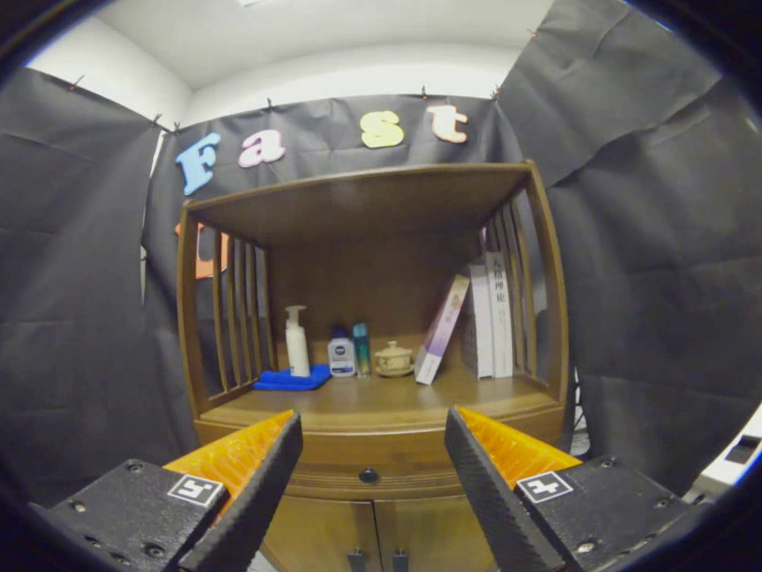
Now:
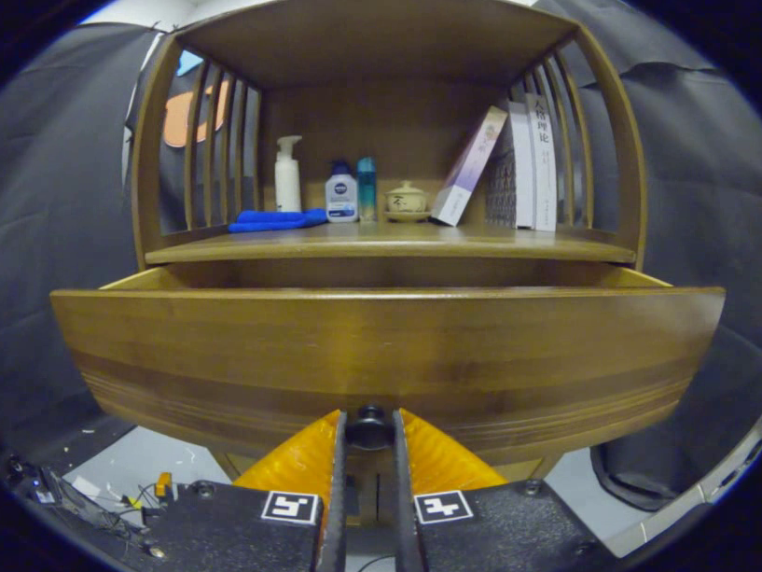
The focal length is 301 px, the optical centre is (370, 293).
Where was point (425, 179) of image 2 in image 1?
[408, 334]
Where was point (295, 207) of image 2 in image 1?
[305, 369]
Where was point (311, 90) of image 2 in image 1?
[308, 251]
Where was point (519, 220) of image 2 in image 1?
[481, 373]
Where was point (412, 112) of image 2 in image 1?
[395, 272]
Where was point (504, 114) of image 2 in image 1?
[466, 281]
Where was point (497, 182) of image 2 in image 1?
[465, 336]
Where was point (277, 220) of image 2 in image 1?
[292, 383]
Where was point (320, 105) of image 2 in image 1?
[317, 267]
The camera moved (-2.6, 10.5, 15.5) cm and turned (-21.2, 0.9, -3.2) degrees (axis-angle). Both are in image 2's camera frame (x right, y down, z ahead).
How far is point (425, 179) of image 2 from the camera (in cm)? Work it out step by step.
Match in image 1: (408, 334)
Lens distortion: too large to triangulate
Depth: about 53.8 cm
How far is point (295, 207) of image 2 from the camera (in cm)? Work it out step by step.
Match in image 1: (305, 369)
Lens distortion: too large to triangulate
Depth: about 50.4 cm
